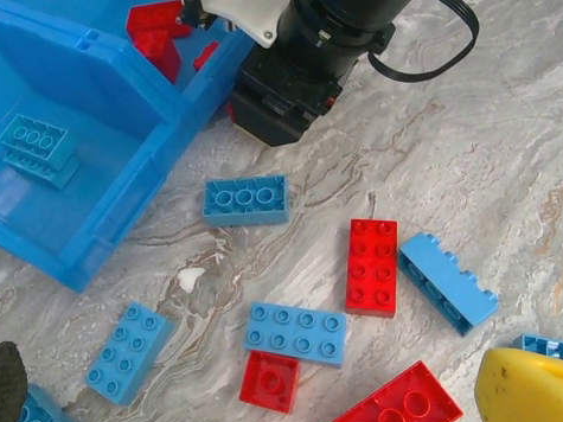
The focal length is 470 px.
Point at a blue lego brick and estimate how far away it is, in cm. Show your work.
Location: (430, 269)
Opposite edges: (409, 241), (482, 319)
Span in pixels = sqrt((482 - 409)^2 + (319 - 241)^2) = 107 px
Actual span: about 6.2 cm
Depth = focal length * actual span / span in pixels = 470 * 6.2 / 107 = 27.2 cm
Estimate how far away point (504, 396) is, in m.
0.083
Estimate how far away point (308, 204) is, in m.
0.364
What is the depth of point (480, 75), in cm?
38.3
